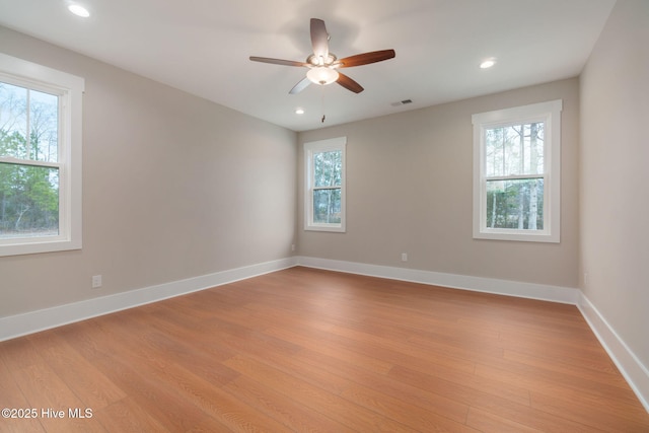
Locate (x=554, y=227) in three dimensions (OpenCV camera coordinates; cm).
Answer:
(294, 14, 346)

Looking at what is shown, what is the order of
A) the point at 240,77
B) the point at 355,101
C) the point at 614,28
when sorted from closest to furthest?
the point at 614,28 < the point at 240,77 < the point at 355,101

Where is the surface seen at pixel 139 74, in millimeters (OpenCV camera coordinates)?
(-2263, -1736, 3303)

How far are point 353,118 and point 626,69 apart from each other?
3.47 m

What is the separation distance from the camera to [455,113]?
411 centimetres

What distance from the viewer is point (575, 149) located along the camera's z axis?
11.0 feet

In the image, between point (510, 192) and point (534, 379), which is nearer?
point (534, 379)

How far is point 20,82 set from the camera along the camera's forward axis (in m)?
2.55

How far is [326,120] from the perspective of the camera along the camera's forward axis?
505cm

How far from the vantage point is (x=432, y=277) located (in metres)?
4.30

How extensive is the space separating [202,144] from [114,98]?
3.70ft

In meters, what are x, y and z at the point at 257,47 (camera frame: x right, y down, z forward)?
(-0.68, -1.71, 2.73)

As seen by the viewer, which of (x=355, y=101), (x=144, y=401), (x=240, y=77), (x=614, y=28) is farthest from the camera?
(x=355, y=101)

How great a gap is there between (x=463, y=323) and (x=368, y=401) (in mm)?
1641

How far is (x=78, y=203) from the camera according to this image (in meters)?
2.84

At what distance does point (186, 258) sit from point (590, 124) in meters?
5.12

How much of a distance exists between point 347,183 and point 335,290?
84.2 inches

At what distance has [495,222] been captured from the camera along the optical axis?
12.8 feet

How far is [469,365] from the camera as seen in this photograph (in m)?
2.03

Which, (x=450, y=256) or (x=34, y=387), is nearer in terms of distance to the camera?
(x=34, y=387)

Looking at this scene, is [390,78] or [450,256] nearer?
[390,78]

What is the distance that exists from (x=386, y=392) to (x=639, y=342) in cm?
166

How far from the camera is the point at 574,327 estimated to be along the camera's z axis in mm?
2707
